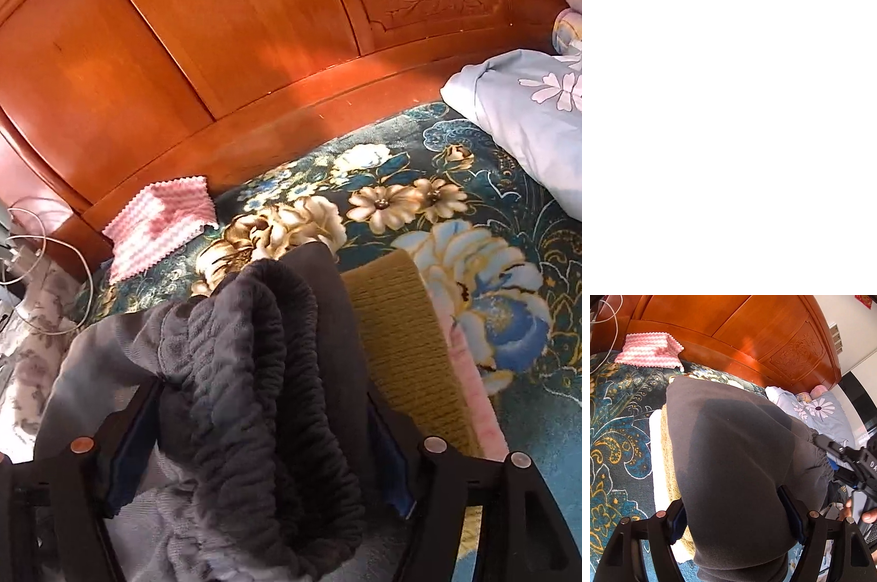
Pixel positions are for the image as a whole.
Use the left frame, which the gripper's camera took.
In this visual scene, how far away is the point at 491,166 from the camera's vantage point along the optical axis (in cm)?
33.9

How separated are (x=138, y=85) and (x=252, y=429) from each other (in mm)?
471

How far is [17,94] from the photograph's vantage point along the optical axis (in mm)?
274

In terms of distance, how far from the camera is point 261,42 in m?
0.35

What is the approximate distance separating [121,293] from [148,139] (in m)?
0.25

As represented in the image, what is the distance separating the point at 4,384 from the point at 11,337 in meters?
0.12

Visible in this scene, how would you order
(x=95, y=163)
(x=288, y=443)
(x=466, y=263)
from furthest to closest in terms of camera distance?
(x=95, y=163) > (x=466, y=263) > (x=288, y=443)

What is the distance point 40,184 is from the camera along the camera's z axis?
0.40 m

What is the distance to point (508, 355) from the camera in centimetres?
22.9

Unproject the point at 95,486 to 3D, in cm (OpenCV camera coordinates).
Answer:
(-4.7, 4.9, 5.8)

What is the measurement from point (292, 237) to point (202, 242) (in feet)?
0.49

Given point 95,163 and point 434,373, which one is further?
point 95,163

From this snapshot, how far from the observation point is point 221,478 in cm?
7.9

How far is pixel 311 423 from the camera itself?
0.311 feet

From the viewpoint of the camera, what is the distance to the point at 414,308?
174 mm

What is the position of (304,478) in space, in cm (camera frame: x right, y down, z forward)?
(0.6, 6.0, 9.0)

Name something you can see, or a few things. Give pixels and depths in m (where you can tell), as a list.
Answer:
- bed (571,336)
- ochre knit (404,336): 0.165 m
- bunched elastic waistband (258,357): 0.098 m
- carved wooden headboard (163,44): 0.315 m
- pale blue flowered pillow (571,148)

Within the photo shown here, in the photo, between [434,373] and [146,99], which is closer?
[434,373]
